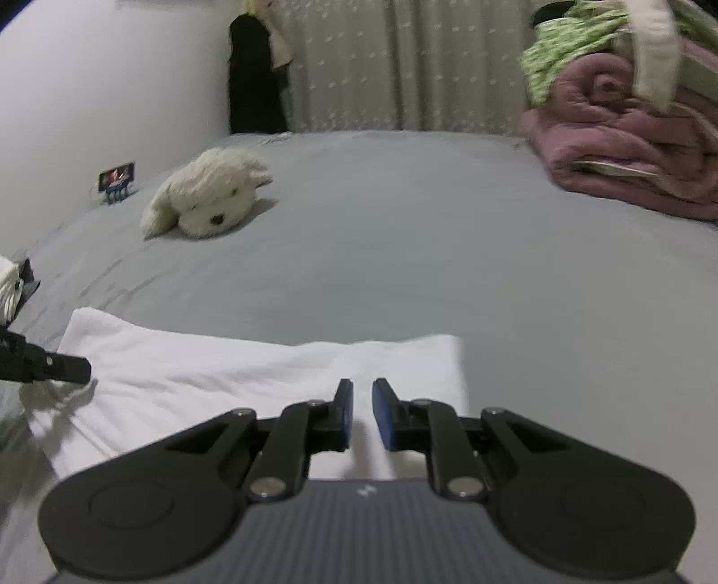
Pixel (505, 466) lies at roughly 2.6 in from the camera.
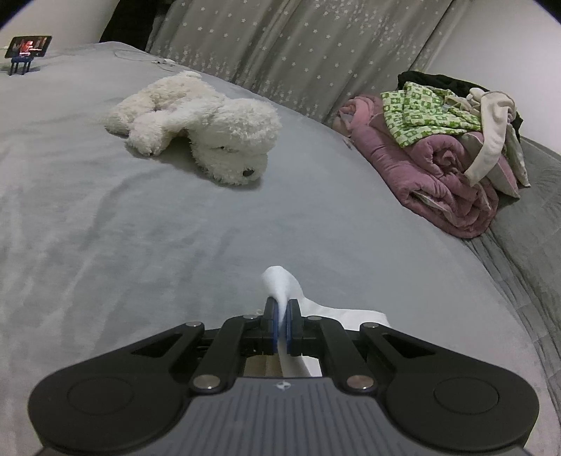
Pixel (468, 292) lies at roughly 20.1 in from the camera.
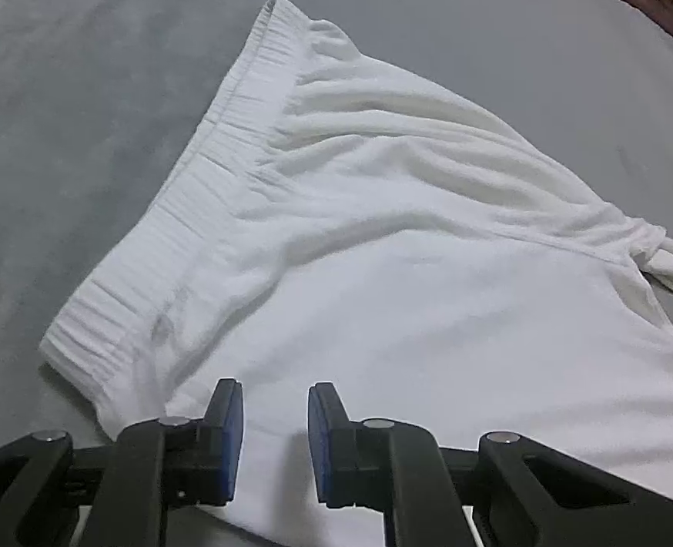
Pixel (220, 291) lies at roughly 7.6 in from the camera.
